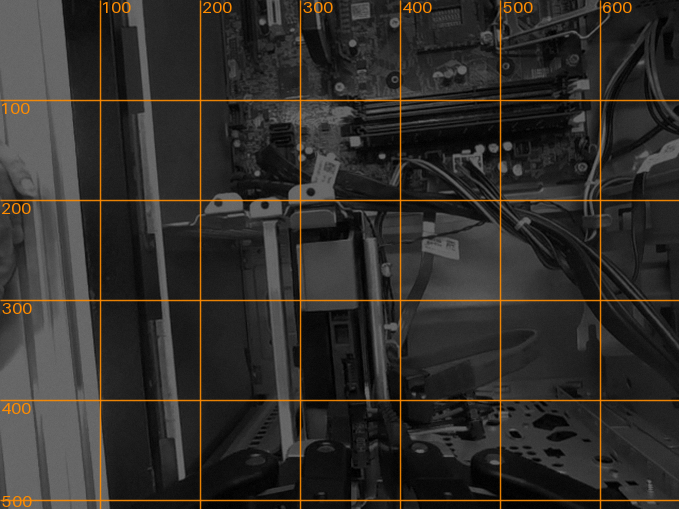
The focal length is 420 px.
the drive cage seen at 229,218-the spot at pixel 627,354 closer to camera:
The drive cage seen at 229,218
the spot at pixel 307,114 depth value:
30.0cm
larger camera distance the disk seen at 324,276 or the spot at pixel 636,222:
The spot at pixel 636,222
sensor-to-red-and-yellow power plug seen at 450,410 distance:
17.1cm
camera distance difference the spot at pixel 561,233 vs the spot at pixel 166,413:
6.9cm
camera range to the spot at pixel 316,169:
22.8cm
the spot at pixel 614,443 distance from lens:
21.4cm
